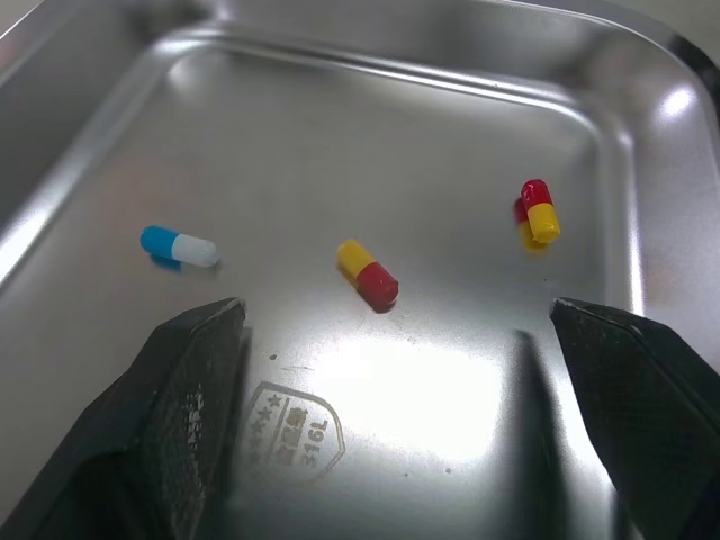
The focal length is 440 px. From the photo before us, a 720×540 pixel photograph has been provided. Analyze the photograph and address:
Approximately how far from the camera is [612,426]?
0.079m

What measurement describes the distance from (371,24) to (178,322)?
0.434ft

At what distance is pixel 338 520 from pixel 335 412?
0.022m

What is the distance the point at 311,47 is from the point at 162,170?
75mm

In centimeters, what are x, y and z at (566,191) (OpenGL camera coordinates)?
(6.5, 2.5, -13.9)

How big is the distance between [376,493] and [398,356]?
0.103 ft

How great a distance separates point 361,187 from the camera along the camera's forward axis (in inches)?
5.42

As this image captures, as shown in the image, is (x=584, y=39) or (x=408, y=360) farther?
(x=584, y=39)

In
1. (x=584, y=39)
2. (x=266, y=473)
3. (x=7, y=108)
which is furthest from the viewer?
(x=584, y=39)

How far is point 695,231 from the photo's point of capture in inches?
4.34

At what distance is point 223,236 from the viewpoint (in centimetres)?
12.7

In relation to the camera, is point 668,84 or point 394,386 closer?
point 394,386

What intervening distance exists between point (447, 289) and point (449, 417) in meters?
0.034

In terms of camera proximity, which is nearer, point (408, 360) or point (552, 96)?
point (408, 360)

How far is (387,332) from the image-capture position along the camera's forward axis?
0.113 metres

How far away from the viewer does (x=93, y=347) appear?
0.360ft

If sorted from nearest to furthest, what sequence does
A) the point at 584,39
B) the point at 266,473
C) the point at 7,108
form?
1. the point at 266,473
2. the point at 7,108
3. the point at 584,39

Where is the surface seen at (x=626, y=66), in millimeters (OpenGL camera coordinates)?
(87, 67, -144)

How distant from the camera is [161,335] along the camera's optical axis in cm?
7.3

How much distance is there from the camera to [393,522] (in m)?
0.092

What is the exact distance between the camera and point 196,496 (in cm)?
6.9

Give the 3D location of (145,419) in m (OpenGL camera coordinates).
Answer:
(-0.028, -0.019, -0.057)

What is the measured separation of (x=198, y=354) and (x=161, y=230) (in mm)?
57
